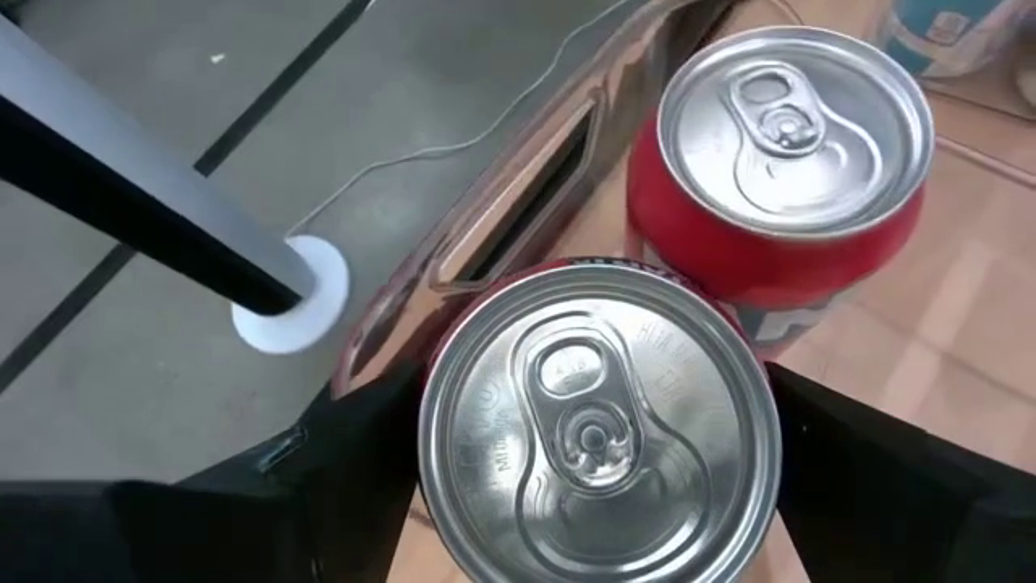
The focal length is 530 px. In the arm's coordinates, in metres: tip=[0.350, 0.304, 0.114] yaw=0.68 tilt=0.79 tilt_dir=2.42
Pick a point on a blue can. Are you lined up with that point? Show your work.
Blue can: at (944, 38)
Spot straight below the gripper: (571, 389)
Gap right in the picture ≈ 0.160 m
Gap up in the picture ≈ 0.166 m
Picture right, in the arm's axes = (cos(yaw), sin(yaw)) = (cos(0.68), sin(0.68)) = (0.778, 0.629)
Picture up, in the arm's axes = (-sin(yaw), cos(yaw)) = (-0.629, 0.778)
Move = gap right × picture right + gap up × picture up = 0.160 × (0.778, 0.629) + 0.166 × (-0.629, 0.778) = (0.020, 0.230) m
Target = tip + move = (0.350, 0.304) + (0.020, 0.230) = (0.370, 0.534) m
Distance to move = √(0.020² + 0.230²) = 0.231 m
Lined up (within 0.02 m)? 0.231 ≥ 0.02, so no
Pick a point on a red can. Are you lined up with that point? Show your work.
Red can: at (785, 144)
Spot straight below the gripper: (571, 389)
Gap right in the picture ≈ 0.047 m
Gap up in the picture ≈ 0.044 m
Picture right, in the arm's axes = (cos(yaw), sin(yaw)) = (cos(0.68), sin(0.68)) = (0.778, 0.629)
Picture up, in the arm's axes = (-sin(yaw), cos(yaw)) = (-0.629, 0.778)
Move = gap right × picture right + gap up × picture up = 0.047 × (0.778, 0.629) + 0.044 × (-0.629, 0.778) = (0.009, 0.064) m
Target = tip + move = (0.350, 0.304) + (0.009, 0.064) = (0.359, 0.368) m
Distance to move = √(0.009² + 0.064²) = 0.065 m
Lined up (within 0.02 m)? 0.065 ≥ 0.02, so no
